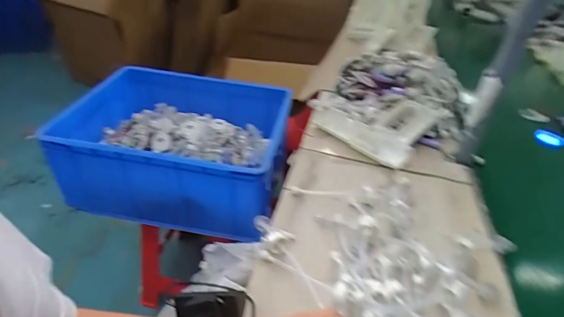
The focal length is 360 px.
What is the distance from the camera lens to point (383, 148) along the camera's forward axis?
0.724m

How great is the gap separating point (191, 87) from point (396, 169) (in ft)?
2.211

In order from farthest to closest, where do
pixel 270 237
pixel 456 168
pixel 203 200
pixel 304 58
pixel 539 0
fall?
1. pixel 304 58
2. pixel 203 200
3. pixel 456 168
4. pixel 539 0
5. pixel 270 237

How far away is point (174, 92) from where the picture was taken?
1110 mm

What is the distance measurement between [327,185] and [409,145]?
0.683 ft

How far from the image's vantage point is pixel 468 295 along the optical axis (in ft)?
1.486

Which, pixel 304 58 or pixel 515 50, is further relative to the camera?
pixel 304 58

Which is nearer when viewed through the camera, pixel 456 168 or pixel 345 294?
pixel 345 294

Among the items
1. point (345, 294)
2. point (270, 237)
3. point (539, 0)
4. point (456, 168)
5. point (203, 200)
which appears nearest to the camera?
point (345, 294)

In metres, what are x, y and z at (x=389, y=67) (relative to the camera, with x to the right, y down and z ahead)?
(0.258, -0.218, 0.861)

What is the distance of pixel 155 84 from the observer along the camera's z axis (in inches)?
43.85

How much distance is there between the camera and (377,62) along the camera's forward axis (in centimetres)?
88.8

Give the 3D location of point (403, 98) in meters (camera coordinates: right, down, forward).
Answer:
(0.271, -0.134, 0.796)

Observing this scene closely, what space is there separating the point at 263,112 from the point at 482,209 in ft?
2.104

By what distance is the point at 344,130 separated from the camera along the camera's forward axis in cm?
76.3

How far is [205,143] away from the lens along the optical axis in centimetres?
95.6

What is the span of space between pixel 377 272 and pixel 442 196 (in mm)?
223

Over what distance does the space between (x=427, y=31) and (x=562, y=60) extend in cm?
65.1

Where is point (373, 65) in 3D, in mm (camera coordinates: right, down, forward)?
(230, -232, 898)

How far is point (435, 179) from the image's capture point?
26.82 inches

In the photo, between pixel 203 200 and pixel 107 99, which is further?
pixel 107 99

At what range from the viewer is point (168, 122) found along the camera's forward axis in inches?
39.35

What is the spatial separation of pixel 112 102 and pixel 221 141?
1.147ft
